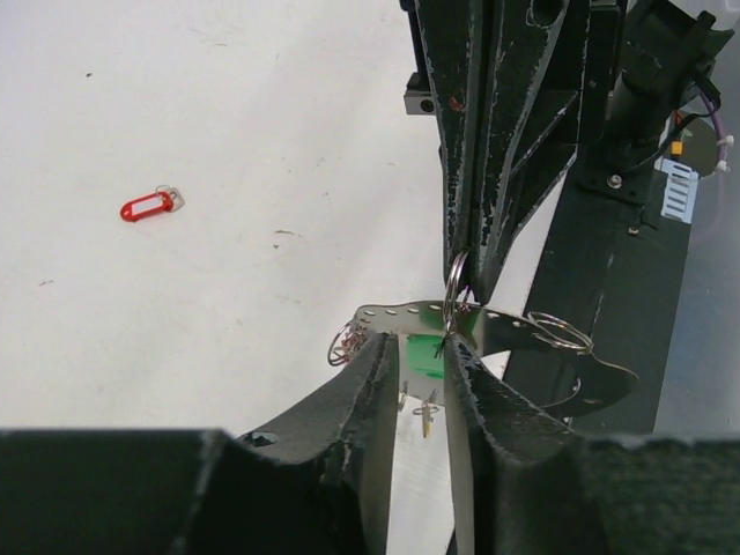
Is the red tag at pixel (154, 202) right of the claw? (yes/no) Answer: no
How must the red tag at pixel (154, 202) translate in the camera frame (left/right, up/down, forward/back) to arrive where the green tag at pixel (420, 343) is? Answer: right: 26 centimetres; down: 10 centimetres; back: 32 centimetres
